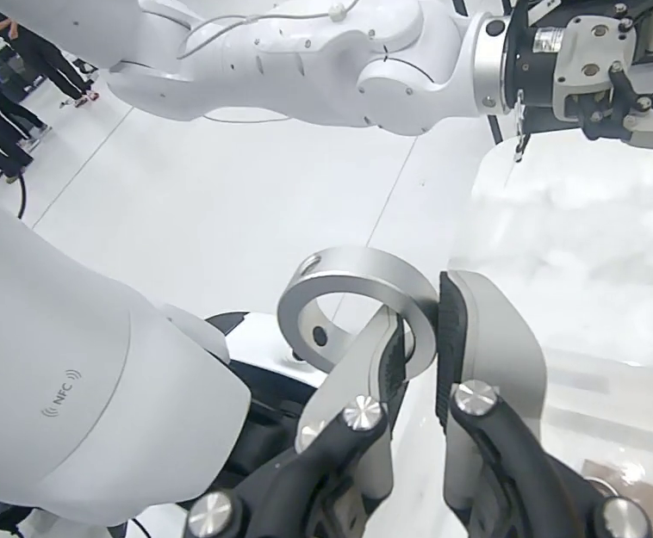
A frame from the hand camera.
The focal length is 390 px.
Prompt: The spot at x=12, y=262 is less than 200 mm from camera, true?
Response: No.

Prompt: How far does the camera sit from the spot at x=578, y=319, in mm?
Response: 315 mm.

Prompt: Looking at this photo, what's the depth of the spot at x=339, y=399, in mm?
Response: 92 mm.

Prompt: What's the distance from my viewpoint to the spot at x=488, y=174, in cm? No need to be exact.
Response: 46 cm.

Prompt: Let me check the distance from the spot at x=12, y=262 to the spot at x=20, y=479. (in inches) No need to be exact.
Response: 7 in.

